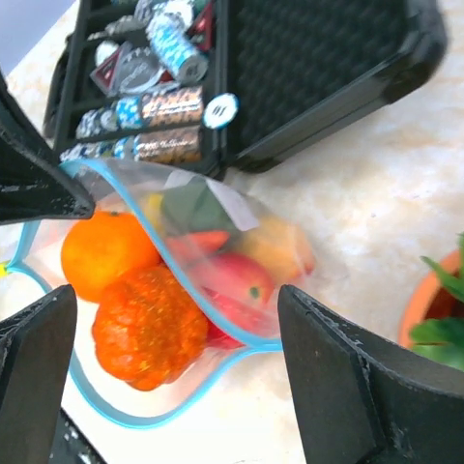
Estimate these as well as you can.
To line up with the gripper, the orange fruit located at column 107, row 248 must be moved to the right in this image.
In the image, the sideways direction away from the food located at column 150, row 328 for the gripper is right.
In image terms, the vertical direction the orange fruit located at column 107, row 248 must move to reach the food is down.
